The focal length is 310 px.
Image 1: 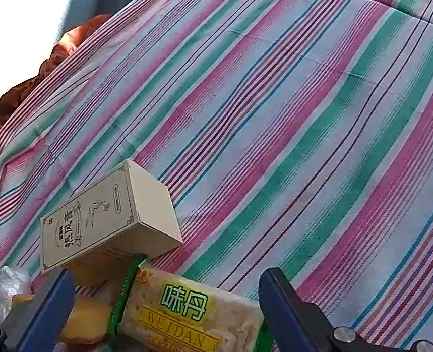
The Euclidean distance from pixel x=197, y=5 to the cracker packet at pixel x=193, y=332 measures 35 cm.
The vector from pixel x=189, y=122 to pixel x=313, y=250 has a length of 15 cm.
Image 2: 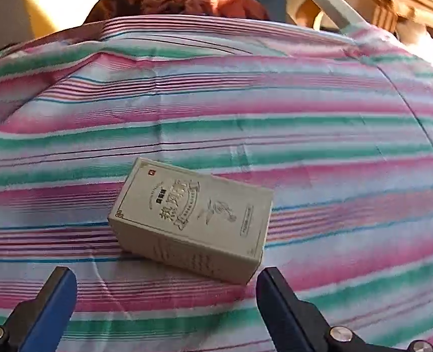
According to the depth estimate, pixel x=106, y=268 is 21 cm from the camera.
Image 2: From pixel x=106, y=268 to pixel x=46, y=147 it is 14 cm.
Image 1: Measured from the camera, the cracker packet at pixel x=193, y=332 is 16 cm away.
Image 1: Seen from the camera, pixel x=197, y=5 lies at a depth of 34 cm.
